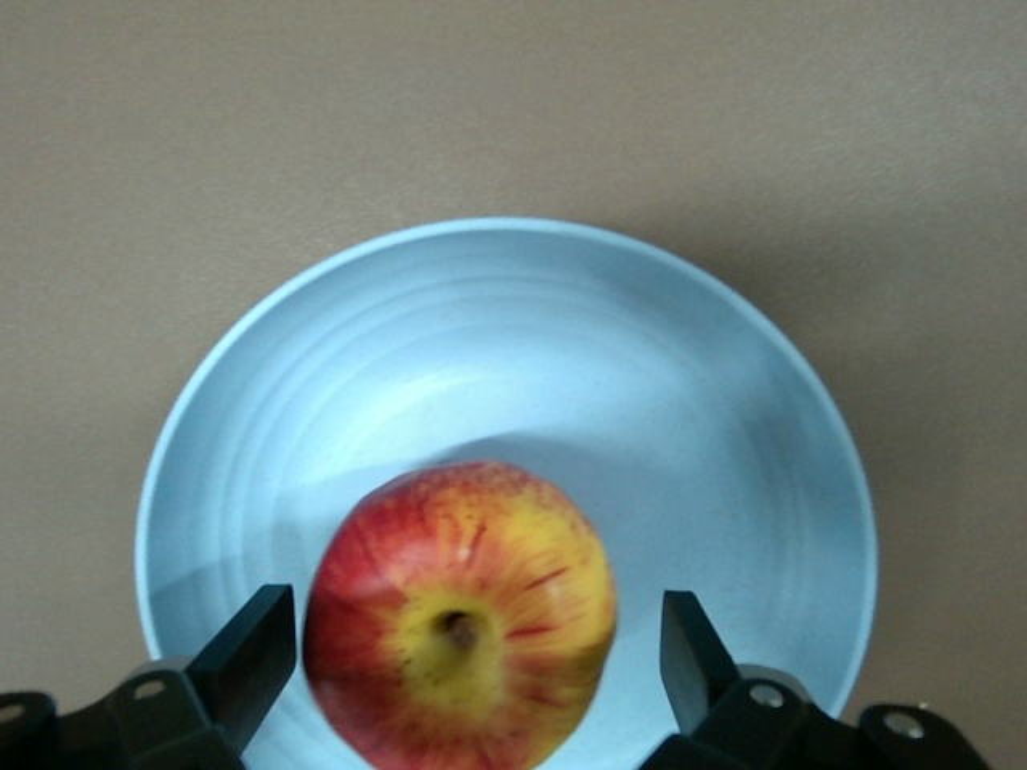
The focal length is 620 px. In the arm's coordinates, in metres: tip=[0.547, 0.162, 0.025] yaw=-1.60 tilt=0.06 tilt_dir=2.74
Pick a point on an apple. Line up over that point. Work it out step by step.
Apple: at (461, 610)
Going straight down, the gripper lands at: (479, 627)
Offset right in the picture ≈ -0.001 m
Offset up in the picture ≈ 0.020 m
Picture right, in the arm's axes = (cos(yaw), sin(yaw)) = (cos(-1.60), sin(-1.60)) = (-0.029, -1.000)
Picture up, in the arm's axes = (-sin(yaw), cos(yaw)) = (1.000, -0.029)
Move = offset right × picture right + offset up × picture up = -0.001 × (-0.029, -1.000) + 0.020 × (1.000, -0.029) = (0.020, 0.000) m
New position = tip + move = (0.547, 0.162) + (0.020, 0.000) = (0.567, 0.162) m
Distance to move = √(0.020² + 0.000²) = 0.02000 m
Lined up to begin with (within 0.02 m)? 0.02000 ≥ 0.02, so no
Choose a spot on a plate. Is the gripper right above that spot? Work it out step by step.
Plate: at (568, 352)
Going straight down, the gripper lands at: (479, 627)
Offset right in the picture ≈ 0.025 m
Offset up in the picture ≈ 0.071 m
Picture right, in the arm's axes = (cos(yaw), sin(yaw)) = (cos(-1.60), sin(-1.60)) = (-0.029, -1.000)
Picture up, in the arm's axes = (-sin(yaw), cos(yaw)) = (1.000, -0.029)
Move = offset right × picture right + offset up × picture up = 0.025 × (-0.029, -1.000) + 0.071 × (1.000, -0.029) = (0.070, -0.027) m
New position = tip + move = (0.547, 0.162) + (0.070, -0.027) = (0.617, 0.135) m
Distance to move = √(0.070² + (-0.027)²) = 0.075 m
Lined up (within 0.02 m)? 0.075 ≥ 0.02, so no
